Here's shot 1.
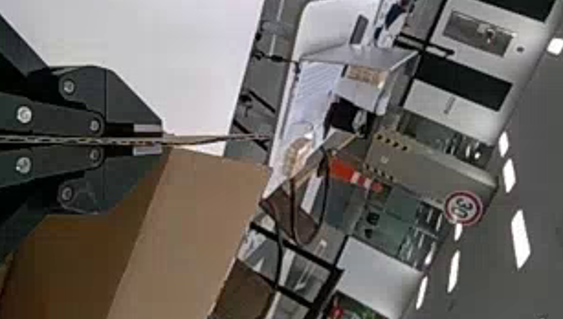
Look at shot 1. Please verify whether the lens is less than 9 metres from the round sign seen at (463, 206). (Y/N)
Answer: Y
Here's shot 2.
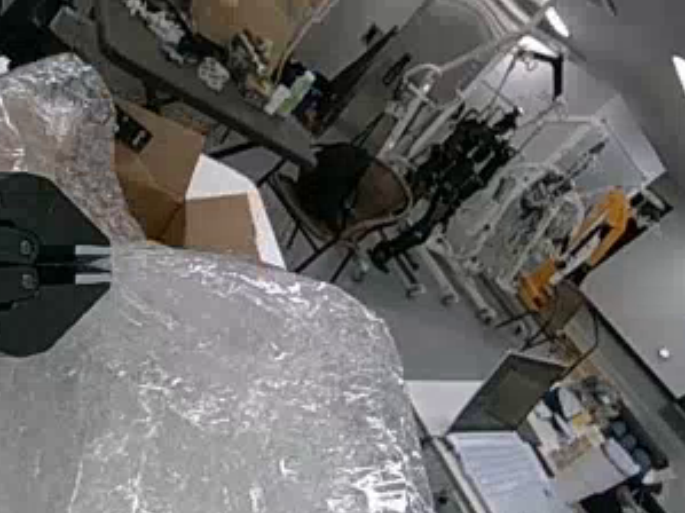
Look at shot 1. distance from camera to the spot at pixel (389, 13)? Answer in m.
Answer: Roughly 1.55 metres from the viewpoint.
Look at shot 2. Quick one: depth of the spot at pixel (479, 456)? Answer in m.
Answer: It's about 1.12 metres away.
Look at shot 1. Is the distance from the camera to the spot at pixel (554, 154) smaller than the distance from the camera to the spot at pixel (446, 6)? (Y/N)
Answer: Y
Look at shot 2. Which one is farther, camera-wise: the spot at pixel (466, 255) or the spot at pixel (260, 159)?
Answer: The spot at pixel (466, 255) is deeper.
